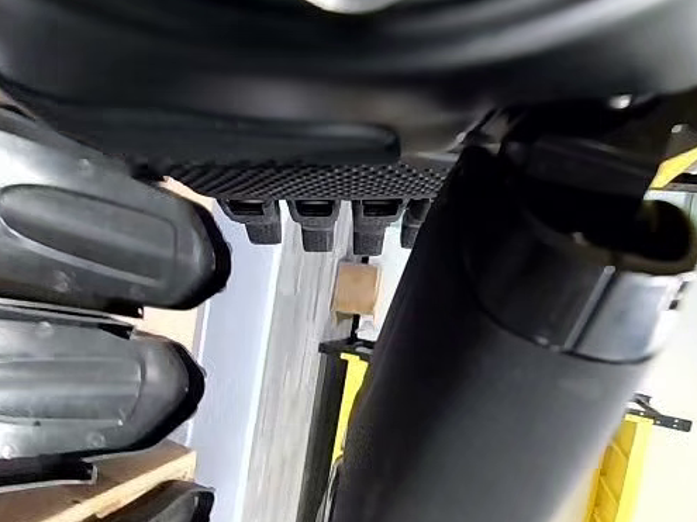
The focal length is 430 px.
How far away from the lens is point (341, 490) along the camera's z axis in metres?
0.091

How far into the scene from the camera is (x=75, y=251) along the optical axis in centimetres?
33.9

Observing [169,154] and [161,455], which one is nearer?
[169,154]

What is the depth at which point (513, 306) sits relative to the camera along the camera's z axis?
0.058 meters

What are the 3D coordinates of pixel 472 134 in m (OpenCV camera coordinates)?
(0.018, -0.019, 0.063)

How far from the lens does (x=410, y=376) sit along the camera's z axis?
2.77 inches

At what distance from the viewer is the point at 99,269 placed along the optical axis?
364 mm

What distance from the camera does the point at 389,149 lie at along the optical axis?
2.55 inches

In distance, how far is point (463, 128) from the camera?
0.201 feet

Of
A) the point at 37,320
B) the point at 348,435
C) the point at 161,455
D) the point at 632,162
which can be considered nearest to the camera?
the point at 632,162

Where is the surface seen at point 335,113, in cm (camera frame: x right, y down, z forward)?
(-0.2, -1.9, 5.6)

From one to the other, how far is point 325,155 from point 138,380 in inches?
16.80

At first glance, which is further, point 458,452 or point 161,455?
point 161,455

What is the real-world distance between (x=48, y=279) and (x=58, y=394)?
0.098 metres

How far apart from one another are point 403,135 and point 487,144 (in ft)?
0.045

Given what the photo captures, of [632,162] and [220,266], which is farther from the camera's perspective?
[220,266]

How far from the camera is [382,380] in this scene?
77 mm

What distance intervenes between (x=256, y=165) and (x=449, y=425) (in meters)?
0.059

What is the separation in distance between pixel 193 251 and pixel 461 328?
42.3 centimetres

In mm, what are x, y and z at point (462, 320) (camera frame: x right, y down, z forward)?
(17, 9, 63)

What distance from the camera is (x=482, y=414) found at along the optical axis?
0.065m

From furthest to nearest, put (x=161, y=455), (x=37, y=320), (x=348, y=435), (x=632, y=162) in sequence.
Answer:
(x=161, y=455), (x=37, y=320), (x=348, y=435), (x=632, y=162)

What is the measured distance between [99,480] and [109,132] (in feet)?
1.459
